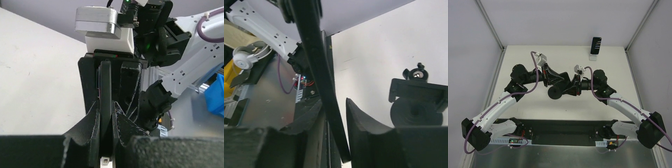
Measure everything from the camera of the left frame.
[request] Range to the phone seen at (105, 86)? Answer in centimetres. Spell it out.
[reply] twelve centimetres
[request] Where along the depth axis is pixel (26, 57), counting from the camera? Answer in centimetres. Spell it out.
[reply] sixty-one centimetres
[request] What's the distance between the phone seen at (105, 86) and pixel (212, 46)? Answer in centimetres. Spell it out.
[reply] forty-two centimetres
